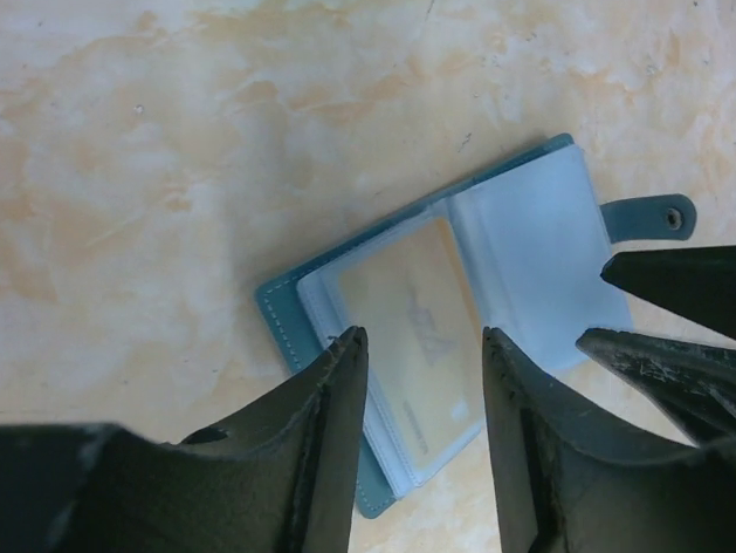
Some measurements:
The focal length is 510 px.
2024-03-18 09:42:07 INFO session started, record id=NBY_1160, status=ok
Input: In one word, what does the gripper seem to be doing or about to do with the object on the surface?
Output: Grasping
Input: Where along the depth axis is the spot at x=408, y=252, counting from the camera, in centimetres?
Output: Somewhere near 18.7 cm.
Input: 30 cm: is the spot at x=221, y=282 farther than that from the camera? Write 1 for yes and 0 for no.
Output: 0
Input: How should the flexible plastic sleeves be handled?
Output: Gently, without creasing or tearing them
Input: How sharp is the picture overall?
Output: Somewhat soft and slightly blurry
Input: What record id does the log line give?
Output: The record id is NBY_1160.
